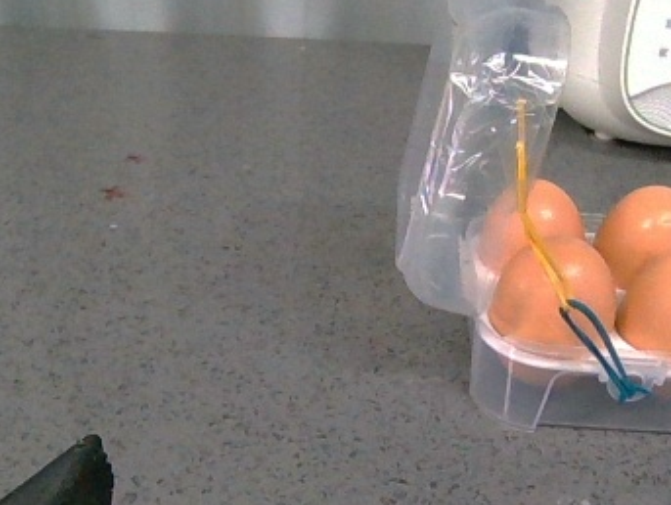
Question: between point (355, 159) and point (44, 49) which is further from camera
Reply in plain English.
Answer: Looks like point (44, 49).

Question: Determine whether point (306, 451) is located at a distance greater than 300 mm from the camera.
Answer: No

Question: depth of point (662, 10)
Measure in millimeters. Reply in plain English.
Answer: Approximately 439 mm.

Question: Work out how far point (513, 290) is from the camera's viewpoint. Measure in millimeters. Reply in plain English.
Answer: I'd say 251 mm.

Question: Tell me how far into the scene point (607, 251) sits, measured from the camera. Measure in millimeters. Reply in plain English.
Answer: 291 mm or so.

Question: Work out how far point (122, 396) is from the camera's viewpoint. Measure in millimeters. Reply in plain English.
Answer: About 277 mm from the camera.

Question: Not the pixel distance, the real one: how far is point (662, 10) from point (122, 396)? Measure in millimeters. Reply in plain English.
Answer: The distance is about 358 mm.

